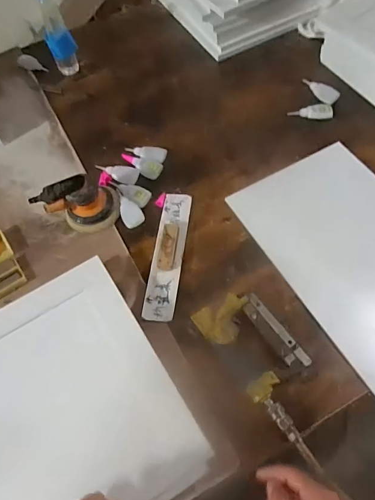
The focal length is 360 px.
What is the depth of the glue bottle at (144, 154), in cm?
83.6
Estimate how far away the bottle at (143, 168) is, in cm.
81.7
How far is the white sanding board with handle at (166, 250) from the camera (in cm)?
70.5
